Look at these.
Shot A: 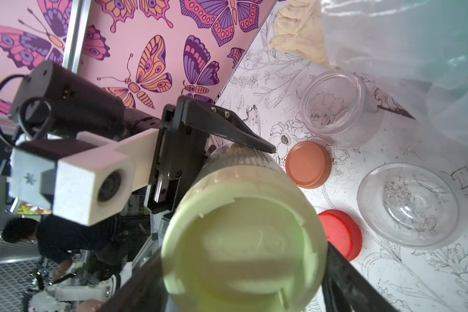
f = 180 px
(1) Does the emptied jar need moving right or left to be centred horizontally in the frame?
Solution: left
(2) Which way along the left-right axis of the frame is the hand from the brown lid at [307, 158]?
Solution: left
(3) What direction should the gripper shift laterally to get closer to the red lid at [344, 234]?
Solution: right
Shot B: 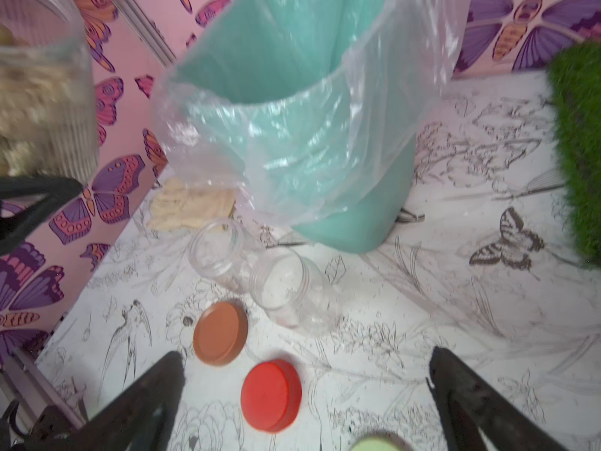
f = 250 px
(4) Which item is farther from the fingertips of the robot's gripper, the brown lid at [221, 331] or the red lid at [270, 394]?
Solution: the brown lid
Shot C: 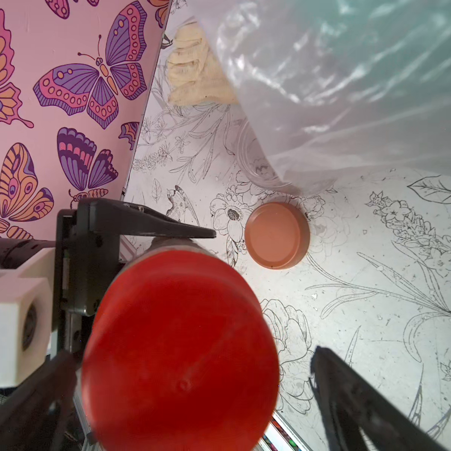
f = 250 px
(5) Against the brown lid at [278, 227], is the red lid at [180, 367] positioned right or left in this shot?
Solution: left
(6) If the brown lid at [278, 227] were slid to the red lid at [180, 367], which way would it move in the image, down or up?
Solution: down
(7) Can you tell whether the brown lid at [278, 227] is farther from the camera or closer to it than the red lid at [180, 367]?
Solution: farther
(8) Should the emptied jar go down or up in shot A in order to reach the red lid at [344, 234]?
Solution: down
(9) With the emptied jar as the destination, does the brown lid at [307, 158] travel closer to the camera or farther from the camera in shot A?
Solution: closer
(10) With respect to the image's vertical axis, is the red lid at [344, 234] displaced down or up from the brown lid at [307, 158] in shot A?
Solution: down
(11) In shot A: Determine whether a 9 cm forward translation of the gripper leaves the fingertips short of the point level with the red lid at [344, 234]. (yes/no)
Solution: yes
